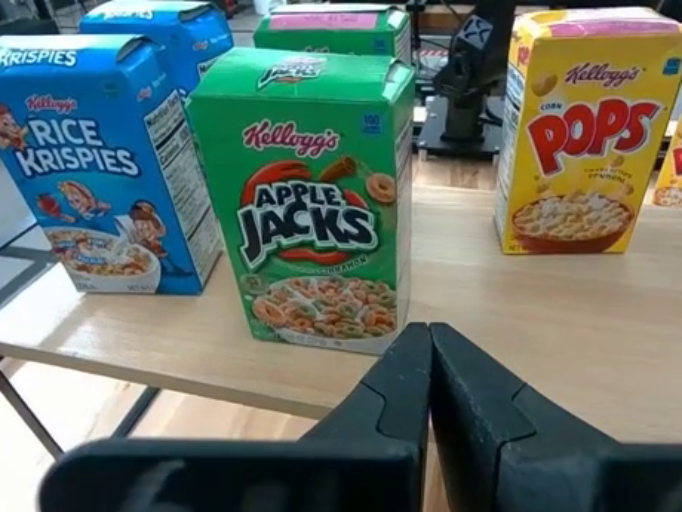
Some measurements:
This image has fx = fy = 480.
From the viewpoint of this photo, the point at (x=629, y=221) is 254 mm away.
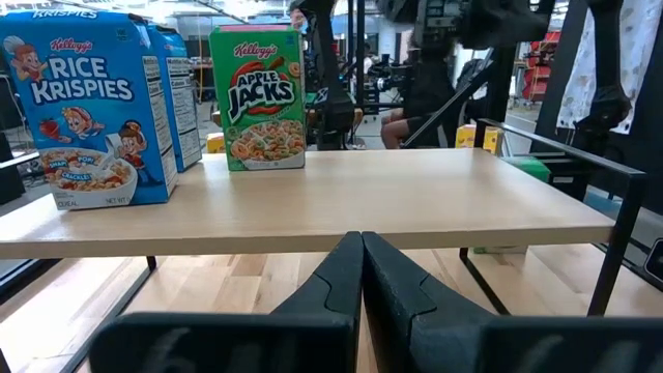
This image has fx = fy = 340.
From the viewpoint of this photo, the point at (x=525, y=296) is 344 mm away.
